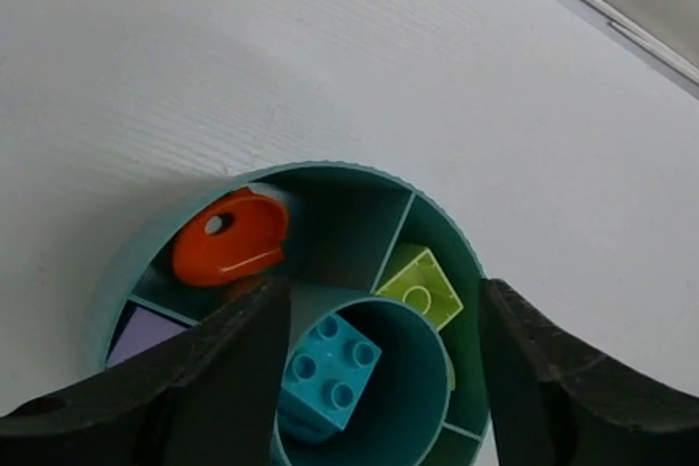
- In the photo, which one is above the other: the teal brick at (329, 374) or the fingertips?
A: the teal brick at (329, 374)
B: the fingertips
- B
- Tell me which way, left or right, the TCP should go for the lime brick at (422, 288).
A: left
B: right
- B
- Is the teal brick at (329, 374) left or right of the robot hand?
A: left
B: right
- A
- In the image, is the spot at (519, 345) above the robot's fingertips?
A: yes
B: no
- B
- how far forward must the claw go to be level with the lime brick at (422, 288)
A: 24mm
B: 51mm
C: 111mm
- B
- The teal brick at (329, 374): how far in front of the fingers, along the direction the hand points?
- 5mm
